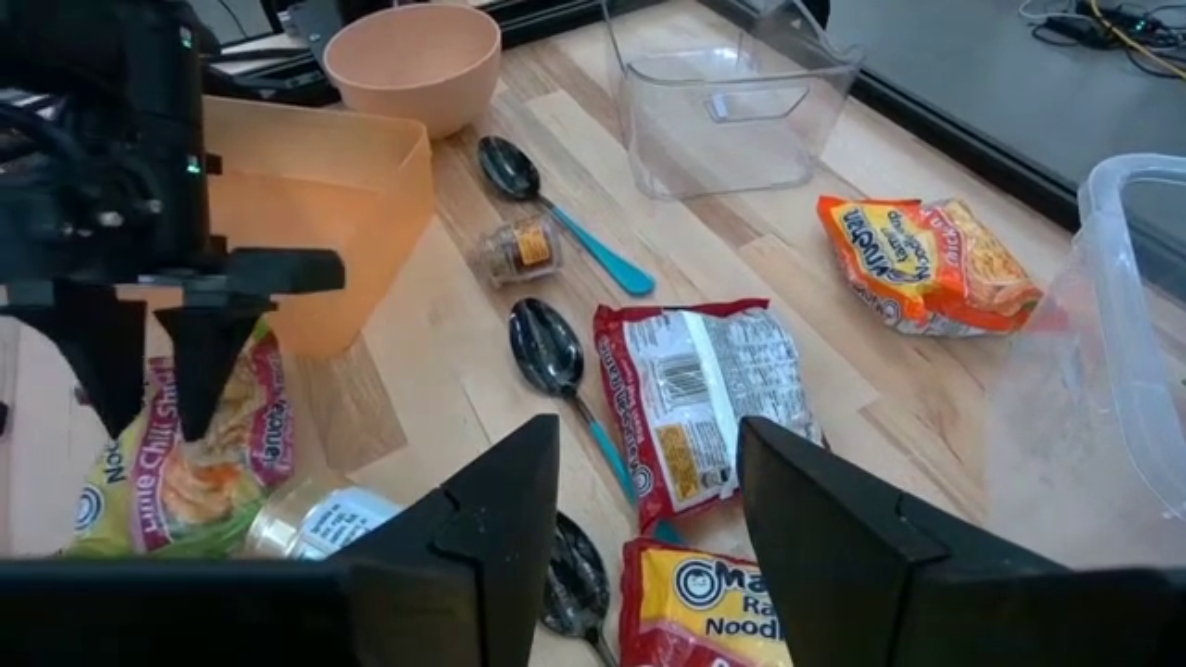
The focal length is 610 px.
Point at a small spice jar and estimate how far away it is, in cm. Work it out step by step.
Location: (521, 247)
Edges: (477, 262), (558, 242)
Size in pixels = √((558 − 477)² + (262 − 242)²) = 83 px
True size ≈ 5.9 cm
Depth = focal length × true size / size in pixels = 610 × 5.9 / 83 = 43.4 cm
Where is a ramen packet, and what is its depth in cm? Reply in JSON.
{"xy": [933, 271], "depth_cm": 36.7}
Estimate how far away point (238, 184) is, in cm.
52.1
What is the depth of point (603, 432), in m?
0.357
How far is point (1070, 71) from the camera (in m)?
2.190
